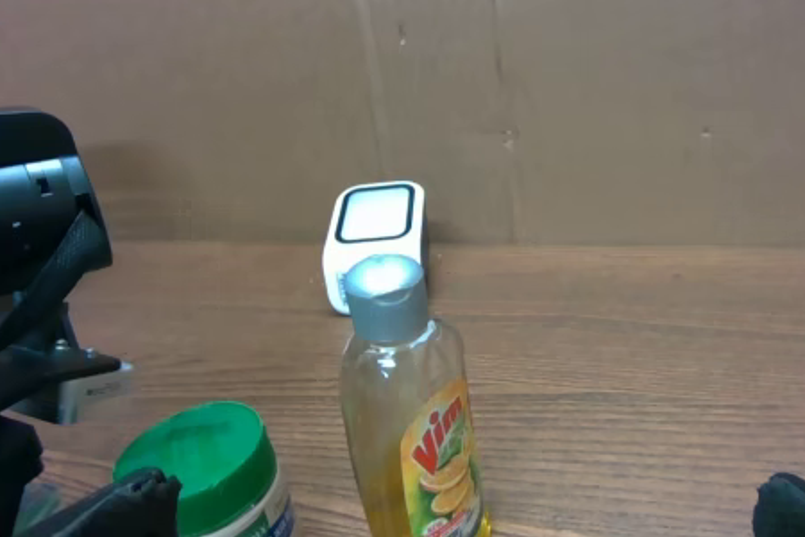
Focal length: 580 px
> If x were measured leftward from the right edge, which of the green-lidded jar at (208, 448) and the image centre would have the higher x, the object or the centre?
the object
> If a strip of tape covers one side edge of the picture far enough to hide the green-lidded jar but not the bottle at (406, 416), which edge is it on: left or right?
left
